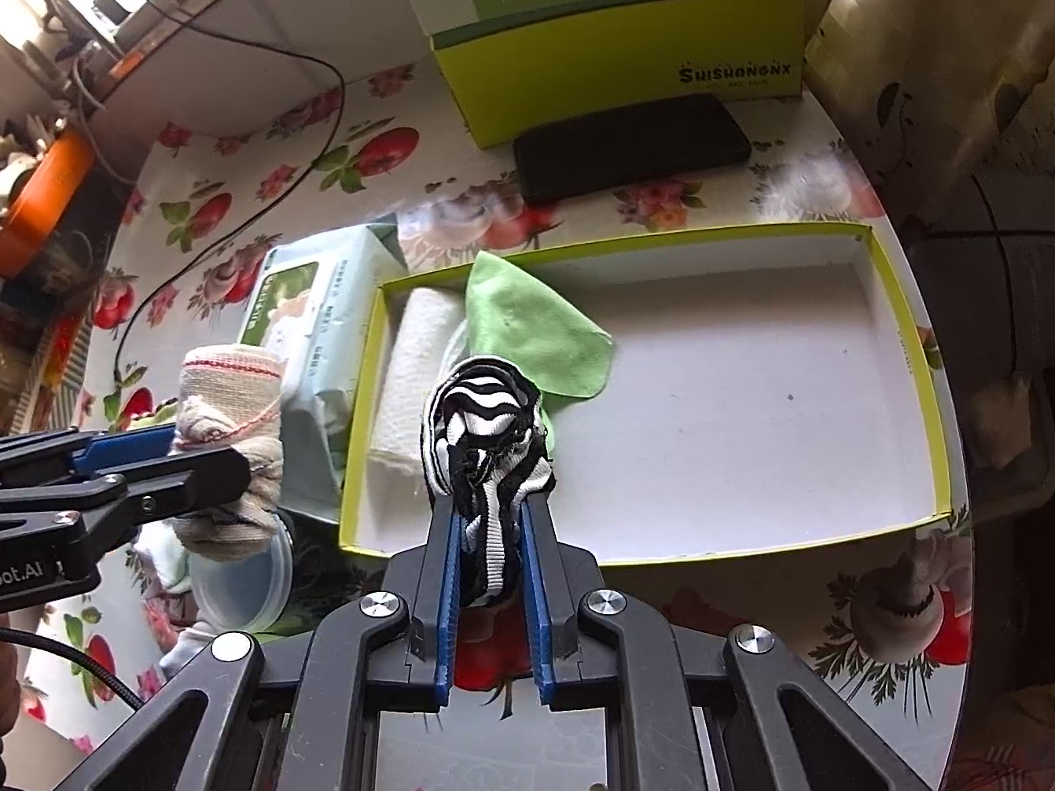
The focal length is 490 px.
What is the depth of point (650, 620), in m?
0.074
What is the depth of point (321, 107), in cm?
48.7
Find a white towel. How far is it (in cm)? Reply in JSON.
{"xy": [431, 341], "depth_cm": 25.6}
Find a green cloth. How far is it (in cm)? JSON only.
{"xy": [523, 323], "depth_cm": 23.8}
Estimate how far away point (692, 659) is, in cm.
6.7
